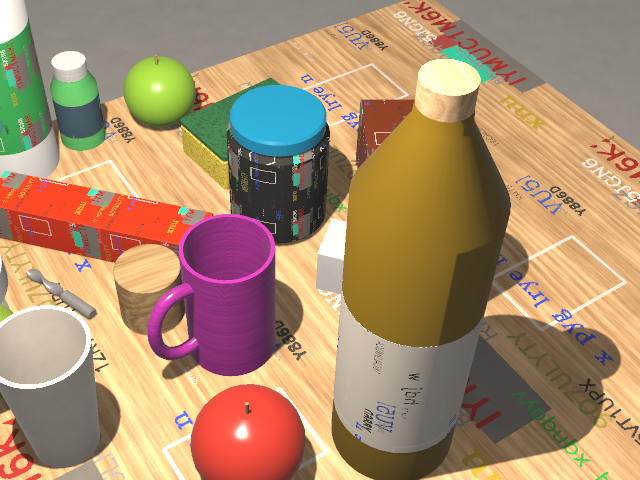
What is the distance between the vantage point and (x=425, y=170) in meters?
0.450

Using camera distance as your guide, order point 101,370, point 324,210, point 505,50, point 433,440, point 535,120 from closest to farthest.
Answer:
point 433,440 → point 101,370 → point 324,210 → point 535,120 → point 505,50

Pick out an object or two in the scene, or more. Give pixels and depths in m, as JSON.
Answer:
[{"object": "cup", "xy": [59, 401], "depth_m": 0.563}, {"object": "box", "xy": [87, 218], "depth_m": 0.742}]

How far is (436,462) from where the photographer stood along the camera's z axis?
63.0 centimetres

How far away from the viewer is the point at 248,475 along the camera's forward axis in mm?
572

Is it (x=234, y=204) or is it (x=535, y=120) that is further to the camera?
(x=535, y=120)

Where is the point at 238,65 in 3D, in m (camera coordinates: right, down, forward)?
(-0.087, -0.186, 0.967)

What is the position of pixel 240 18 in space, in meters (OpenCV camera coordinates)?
(-0.224, -0.623, 2.547)

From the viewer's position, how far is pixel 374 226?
47.0cm

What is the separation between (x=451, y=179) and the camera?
45.0 cm

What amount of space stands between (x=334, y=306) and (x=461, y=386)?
0.609ft

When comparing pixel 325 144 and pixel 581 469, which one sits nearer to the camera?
pixel 581 469

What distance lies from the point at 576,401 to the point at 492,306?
0.344 feet

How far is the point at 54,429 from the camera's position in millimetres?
586

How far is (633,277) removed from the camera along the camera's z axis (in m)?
0.772

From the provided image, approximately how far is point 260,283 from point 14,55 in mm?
296

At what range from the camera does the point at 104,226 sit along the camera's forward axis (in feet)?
2.416

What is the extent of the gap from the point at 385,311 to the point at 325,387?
0.642 ft
